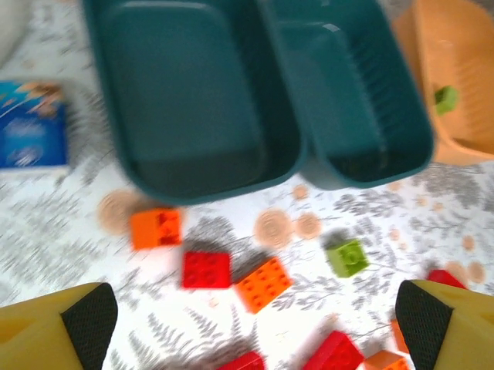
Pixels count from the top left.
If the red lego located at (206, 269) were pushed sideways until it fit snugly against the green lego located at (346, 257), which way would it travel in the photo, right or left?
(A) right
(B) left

(A)

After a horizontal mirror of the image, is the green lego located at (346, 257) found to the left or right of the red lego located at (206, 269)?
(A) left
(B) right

(A)

